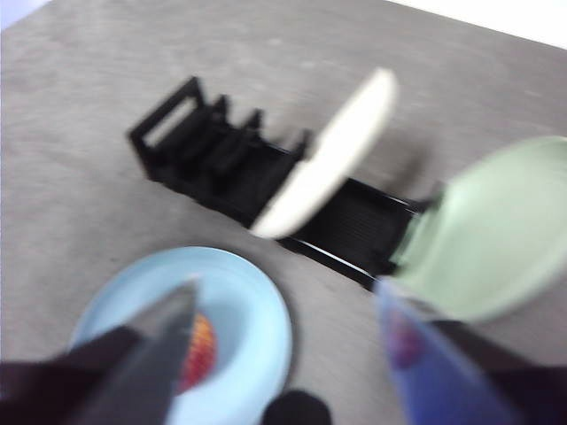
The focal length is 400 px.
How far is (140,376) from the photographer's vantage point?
0.290 feet

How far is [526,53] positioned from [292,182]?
0.529 metres

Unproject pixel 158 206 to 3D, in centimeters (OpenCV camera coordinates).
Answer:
(-15.8, -0.5, 47.6)

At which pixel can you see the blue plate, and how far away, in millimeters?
(244, 302), 406 millimeters

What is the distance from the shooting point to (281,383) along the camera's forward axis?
1.214 ft

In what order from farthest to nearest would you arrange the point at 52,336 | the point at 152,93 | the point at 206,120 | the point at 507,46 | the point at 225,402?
the point at 507,46, the point at 152,93, the point at 206,120, the point at 52,336, the point at 225,402

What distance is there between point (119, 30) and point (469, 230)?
626 mm

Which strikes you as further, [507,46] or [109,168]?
[507,46]

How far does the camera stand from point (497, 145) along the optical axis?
52.1 centimetres

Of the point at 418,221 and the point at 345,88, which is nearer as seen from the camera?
the point at 418,221

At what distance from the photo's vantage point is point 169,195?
48.5 cm

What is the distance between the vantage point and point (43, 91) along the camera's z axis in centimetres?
58.8

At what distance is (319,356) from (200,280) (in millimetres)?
144

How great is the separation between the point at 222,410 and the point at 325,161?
0.784ft

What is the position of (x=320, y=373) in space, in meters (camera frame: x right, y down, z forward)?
(0.028, 0.152, 0.375)

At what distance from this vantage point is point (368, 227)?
45.2 cm

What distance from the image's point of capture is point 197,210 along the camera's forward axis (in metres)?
0.473

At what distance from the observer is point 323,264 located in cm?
43.1
